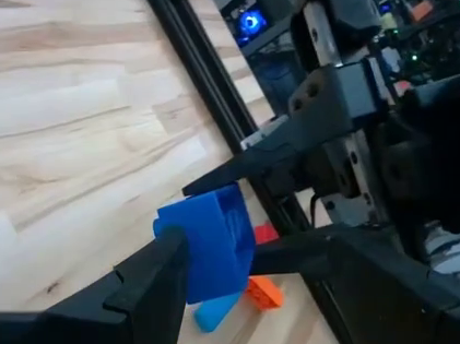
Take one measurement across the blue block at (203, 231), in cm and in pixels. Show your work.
Physical size ≈ 3.4 cm
Edge pixels: (193, 196), (224, 295)
Size in the image = sqrt((224 - 193)^2 + (295 - 196)^2) = 104 px
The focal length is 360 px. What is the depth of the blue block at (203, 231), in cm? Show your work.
Depth = focal length * physical size / size in the image = 360 * 3.4 / 104 = 11.8 cm
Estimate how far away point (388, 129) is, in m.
0.149
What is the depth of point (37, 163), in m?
0.309
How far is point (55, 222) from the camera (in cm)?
30.3
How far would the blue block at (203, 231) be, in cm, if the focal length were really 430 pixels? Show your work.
Depth = focal length * physical size / size in the image = 430 * 3.4 / 104 = 14.1 cm
